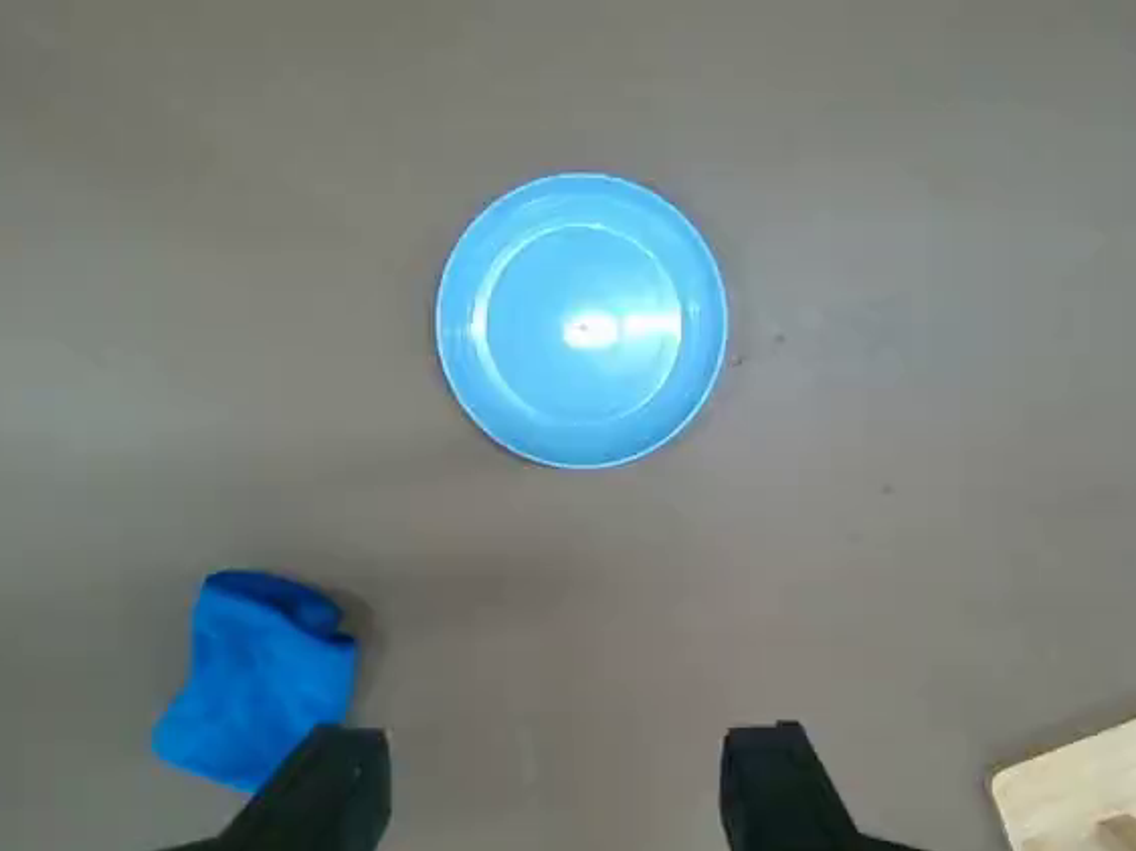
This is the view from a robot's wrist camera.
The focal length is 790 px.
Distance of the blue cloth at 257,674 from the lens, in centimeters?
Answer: 54.8 cm
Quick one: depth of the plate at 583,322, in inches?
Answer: 21.6 in
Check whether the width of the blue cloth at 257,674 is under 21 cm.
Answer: Yes
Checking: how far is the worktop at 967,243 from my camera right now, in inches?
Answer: 21.7 in
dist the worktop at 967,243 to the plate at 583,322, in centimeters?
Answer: 27.8 cm
